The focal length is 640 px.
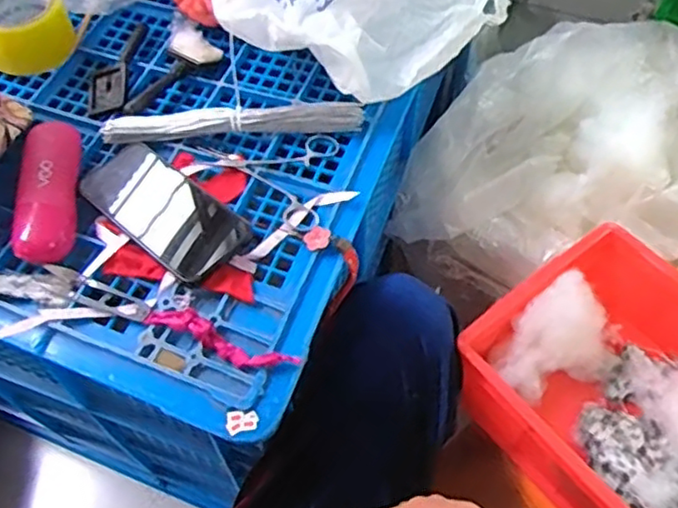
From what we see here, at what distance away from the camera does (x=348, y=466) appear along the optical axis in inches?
20.89

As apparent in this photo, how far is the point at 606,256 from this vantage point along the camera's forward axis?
0.706 m

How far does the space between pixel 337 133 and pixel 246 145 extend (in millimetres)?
94

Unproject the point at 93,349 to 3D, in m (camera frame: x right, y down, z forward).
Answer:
(-0.198, 0.077, 0.505)

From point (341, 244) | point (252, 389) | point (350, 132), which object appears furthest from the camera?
point (350, 132)

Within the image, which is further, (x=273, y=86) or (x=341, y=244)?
(x=273, y=86)

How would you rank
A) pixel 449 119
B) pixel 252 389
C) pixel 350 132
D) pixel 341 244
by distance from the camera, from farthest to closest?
pixel 449 119
pixel 350 132
pixel 341 244
pixel 252 389

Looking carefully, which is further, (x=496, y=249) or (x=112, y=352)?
(x=496, y=249)

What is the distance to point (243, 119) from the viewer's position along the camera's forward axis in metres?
0.608

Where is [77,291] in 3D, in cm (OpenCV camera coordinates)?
(-21.9, 3.2, 52.1)

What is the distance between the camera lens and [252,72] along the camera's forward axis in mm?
680

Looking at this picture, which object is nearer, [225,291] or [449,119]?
[225,291]

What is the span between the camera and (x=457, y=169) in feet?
2.450

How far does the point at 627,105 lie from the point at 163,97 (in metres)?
0.560

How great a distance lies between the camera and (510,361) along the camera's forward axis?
2.123 feet

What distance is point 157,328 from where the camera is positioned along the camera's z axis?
1.661 ft

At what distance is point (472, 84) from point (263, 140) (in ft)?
0.830

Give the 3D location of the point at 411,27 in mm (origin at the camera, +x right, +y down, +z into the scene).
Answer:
(73, -228, 641)

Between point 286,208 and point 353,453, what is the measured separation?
221 mm

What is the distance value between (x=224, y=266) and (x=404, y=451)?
0.219 metres

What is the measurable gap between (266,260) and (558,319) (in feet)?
0.974

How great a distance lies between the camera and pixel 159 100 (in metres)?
0.654

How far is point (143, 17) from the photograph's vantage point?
0.720m
